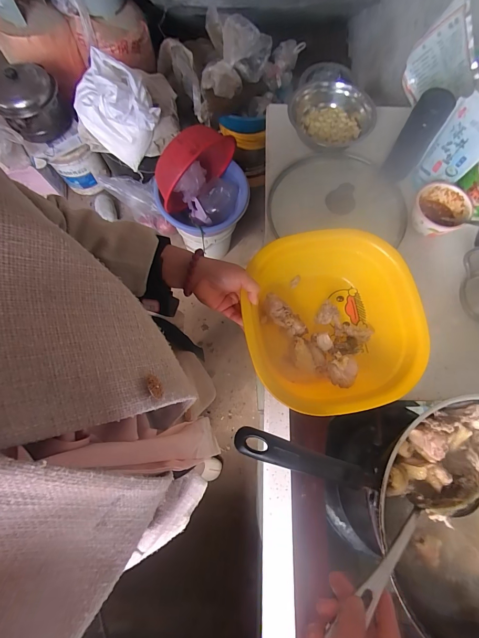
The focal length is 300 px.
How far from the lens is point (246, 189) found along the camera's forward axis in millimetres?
1182

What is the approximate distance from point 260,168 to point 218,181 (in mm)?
427

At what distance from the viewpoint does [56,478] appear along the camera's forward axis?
169mm

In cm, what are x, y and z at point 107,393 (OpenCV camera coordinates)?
(-9.6, 5.4, 21.9)

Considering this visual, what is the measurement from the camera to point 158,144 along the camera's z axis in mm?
1256

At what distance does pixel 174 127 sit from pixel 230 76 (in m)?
0.338

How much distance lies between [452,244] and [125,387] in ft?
2.273

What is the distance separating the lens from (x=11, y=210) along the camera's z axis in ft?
0.615

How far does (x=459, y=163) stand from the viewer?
1.989 ft

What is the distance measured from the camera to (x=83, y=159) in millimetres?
1382

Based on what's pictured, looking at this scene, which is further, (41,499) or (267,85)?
(267,85)

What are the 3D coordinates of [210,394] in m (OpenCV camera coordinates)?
(-0.050, 0.134, 0.528)

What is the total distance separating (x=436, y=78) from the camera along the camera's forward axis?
2.138ft

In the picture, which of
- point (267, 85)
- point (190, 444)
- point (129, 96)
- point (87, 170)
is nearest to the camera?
point (190, 444)

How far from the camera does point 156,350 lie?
262 mm

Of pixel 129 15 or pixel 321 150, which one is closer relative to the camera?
pixel 321 150

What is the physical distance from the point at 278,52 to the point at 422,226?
3.265 feet

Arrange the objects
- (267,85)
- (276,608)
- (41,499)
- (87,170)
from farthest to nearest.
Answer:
(87,170)
(267,85)
(276,608)
(41,499)

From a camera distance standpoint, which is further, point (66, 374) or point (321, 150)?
point (321, 150)

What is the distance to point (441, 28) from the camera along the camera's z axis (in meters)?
0.617

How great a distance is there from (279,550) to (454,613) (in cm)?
23.2

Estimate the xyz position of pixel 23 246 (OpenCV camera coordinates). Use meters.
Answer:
(-0.137, -0.046, 0.190)

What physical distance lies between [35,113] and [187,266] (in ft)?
4.150
